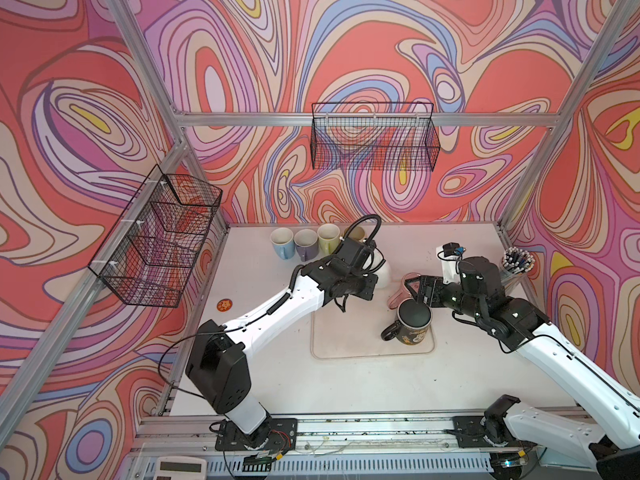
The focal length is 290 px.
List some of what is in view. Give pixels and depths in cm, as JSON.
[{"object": "purple ceramic mug", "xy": [307, 245], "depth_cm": 106.0}]
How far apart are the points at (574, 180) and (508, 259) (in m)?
0.298
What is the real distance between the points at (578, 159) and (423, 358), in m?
0.739
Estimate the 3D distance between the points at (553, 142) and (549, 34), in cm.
31.6
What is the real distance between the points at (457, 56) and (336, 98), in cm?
35.8
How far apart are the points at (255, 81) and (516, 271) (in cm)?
95.4
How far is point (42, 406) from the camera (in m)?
0.527
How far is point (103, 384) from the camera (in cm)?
66.0
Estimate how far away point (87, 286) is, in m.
0.597
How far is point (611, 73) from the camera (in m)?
0.757
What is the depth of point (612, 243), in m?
0.747
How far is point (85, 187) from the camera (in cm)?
62.1
